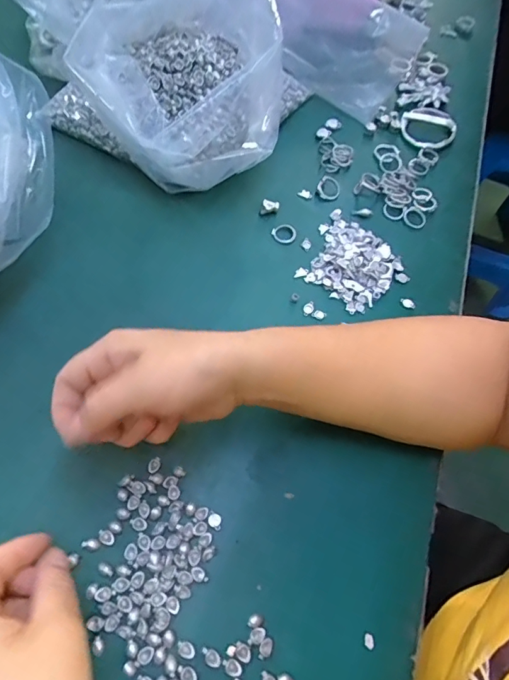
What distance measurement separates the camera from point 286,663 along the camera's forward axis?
0.850ft

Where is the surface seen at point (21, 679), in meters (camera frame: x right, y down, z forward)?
(-0.096, 0.140, 0.183)

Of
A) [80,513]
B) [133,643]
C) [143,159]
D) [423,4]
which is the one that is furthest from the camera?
[423,4]

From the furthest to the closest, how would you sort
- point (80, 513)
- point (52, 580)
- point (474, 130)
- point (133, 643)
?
point (474, 130) > point (80, 513) > point (133, 643) > point (52, 580)

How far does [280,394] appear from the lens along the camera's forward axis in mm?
273

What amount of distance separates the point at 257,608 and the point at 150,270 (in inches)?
10.48

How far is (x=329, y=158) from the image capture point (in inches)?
17.94

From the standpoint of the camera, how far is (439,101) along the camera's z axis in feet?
1.56

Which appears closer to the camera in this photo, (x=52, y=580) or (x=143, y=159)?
(x=52, y=580)

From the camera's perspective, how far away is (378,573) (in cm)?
28.7

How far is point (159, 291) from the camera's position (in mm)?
382

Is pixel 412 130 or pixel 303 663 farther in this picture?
pixel 412 130

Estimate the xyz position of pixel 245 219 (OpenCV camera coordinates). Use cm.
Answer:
(-0.8, -11.4, 42.0)

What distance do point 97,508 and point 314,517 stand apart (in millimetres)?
143

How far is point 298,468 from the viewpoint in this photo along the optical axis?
0.31 metres

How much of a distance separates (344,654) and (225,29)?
51.9 centimetres

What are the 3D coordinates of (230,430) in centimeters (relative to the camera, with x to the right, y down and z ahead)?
(-1.7, 6.5, 32.0)

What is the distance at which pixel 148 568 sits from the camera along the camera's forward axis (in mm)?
275

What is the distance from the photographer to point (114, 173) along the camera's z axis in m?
0.43

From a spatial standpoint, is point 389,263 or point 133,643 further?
point 389,263

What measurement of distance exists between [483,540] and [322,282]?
27.3cm

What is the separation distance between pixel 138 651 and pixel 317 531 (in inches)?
5.01

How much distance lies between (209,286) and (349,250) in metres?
0.13
